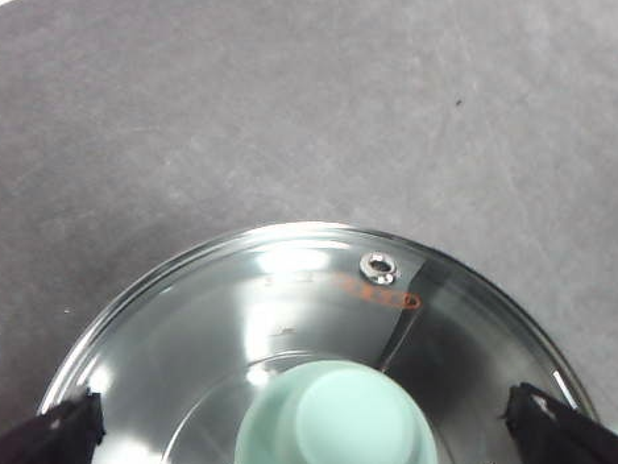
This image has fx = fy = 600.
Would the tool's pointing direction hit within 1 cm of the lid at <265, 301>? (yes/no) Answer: No.
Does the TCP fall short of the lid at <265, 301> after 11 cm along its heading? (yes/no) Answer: No.
